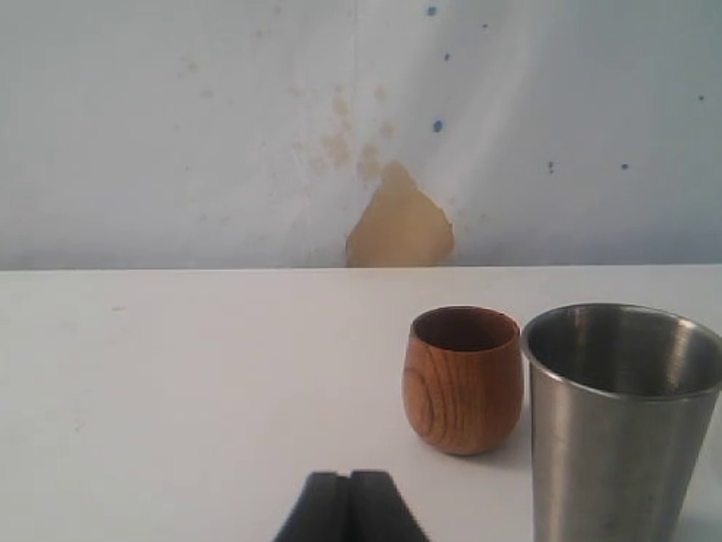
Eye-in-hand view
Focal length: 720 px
fingers to the brown cup how far
(Unit: centimeters) Use a full sentence.
Measured from the fingertips, the brown cup is 29.3 cm away.
